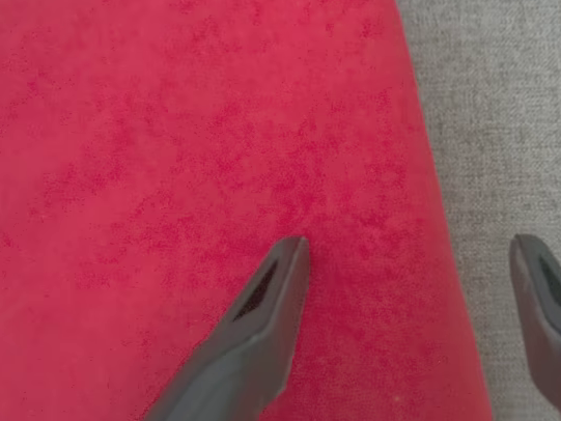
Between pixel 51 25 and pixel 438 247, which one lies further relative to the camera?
pixel 51 25

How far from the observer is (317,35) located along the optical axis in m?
0.123

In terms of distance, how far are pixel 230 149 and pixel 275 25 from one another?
0.032 meters

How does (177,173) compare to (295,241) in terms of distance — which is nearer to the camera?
(295,241)

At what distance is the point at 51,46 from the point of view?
143 millimetres

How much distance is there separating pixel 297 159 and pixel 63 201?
5.7cm

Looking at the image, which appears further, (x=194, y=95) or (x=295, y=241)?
(x=194, y=95)

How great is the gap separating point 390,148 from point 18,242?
0.294 ft

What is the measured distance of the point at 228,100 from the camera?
0.128m

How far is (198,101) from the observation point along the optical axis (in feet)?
0.429

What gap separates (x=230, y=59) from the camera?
0.423 feet

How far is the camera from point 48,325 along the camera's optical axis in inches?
5.17

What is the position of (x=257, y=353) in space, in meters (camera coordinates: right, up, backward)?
(-0.003, -0.022, -0.084)

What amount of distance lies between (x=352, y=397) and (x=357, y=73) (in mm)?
74

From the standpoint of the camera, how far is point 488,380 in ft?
0.379

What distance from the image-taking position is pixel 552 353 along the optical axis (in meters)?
0.073

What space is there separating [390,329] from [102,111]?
0.285 feet

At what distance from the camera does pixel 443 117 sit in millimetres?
122

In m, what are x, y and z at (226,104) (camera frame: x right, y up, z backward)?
(-0.012, 0.025, -0.128)

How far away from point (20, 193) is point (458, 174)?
106 mm

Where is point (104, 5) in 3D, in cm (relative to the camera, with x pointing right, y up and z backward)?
(-4.2, 5.1, -14.0)
